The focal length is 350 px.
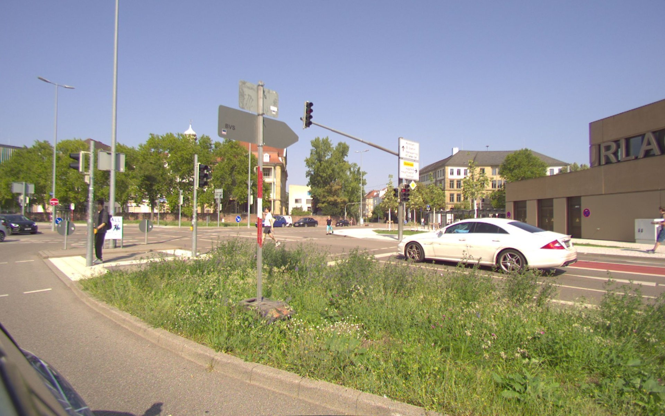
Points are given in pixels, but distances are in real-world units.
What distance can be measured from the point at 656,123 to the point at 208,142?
72126 millimetres

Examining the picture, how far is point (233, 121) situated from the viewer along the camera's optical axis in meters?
3.91

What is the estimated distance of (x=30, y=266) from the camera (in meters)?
10.0

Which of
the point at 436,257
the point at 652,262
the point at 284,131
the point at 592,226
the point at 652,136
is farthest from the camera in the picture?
the point at 592,226

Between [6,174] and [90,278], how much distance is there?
93654 millimetres

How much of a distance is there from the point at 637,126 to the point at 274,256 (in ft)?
76.3

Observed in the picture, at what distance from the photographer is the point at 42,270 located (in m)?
9.41

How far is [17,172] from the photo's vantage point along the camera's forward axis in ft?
245

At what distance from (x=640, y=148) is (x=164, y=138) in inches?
3048

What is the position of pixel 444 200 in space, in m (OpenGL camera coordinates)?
(10.58, 0.57, -31.30)

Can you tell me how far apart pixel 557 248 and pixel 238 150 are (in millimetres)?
71011

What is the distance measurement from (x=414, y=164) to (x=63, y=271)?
18.2 m

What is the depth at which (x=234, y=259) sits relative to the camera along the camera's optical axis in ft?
22.9

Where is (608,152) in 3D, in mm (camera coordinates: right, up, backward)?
(17328, 3249, -21291)

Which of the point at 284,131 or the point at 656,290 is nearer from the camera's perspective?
the point at 284,131

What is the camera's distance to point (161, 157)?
2795 inches

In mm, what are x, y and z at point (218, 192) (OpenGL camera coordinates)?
(-14957, 1836, -47477)

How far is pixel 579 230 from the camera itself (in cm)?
2390

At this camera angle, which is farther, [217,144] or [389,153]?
[217,144]

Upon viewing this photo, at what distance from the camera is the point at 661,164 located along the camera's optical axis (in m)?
18.3

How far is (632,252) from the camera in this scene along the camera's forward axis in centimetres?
1333

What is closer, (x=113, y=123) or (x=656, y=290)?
(x=656, y=290)

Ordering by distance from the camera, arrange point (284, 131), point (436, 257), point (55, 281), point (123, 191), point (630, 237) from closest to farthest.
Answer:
1. point (284, 131)
2. point (55, 281)
3. point (436, 257)
4. point (630, 237)
5. point (123, 191)
